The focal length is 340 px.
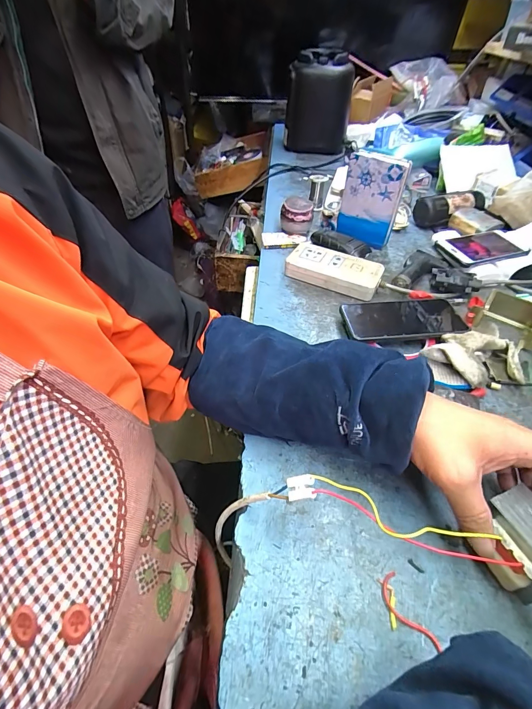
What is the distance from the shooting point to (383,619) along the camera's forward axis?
0.846 feet

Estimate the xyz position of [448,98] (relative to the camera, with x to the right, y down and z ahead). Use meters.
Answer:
(0.591, -0.830, 1.104)

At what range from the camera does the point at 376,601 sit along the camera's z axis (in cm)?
26.6

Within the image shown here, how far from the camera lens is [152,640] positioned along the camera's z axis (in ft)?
0.951

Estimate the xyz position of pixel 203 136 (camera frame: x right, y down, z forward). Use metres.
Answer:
(-0.382, -1.342, 2.098)

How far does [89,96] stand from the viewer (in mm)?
714

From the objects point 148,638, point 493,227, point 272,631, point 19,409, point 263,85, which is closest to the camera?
point 19,409

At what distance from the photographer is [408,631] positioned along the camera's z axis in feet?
0.832

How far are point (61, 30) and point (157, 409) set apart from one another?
774 mm

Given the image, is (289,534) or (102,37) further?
(102,37)

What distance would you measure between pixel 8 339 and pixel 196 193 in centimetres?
207.3

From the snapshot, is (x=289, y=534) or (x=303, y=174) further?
(x=303, y=174)

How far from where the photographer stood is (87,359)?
0.714 feet

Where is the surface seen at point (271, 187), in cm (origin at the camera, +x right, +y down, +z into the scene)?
(1.4, -43.3, 88.2)

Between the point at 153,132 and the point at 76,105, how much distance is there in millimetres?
197

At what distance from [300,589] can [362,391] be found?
16.4 cm

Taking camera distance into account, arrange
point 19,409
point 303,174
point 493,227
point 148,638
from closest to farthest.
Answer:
point 19,409 < point 148,638 < point 493,227 < point 303,174

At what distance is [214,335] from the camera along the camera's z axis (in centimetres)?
35.4

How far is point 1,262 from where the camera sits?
18.5cm

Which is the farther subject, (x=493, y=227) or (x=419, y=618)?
(x=493, y=227)

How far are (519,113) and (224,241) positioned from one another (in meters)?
0.809

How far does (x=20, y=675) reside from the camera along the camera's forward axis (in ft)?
0.464

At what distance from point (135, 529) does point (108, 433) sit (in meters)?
0.070
